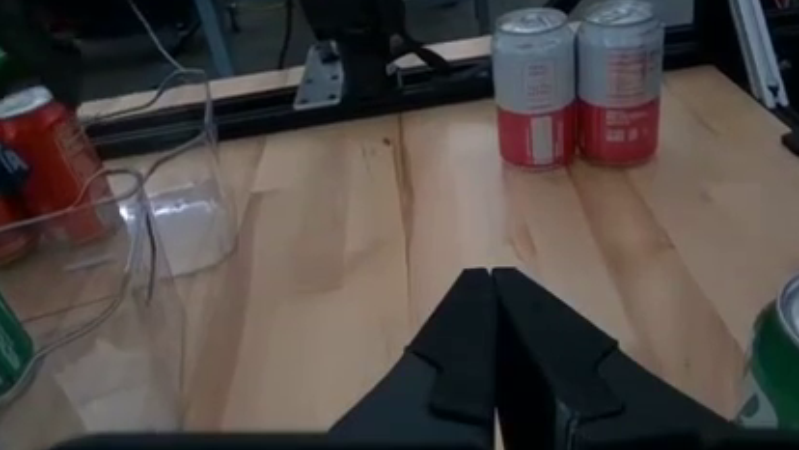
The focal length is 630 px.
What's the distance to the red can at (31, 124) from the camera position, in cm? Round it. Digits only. 48
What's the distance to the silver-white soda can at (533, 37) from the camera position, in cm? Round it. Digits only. 48
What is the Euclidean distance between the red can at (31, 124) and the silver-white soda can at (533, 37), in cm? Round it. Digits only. 39
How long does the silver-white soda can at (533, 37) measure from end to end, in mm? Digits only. 130
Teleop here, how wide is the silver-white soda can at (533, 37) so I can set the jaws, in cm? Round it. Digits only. 6
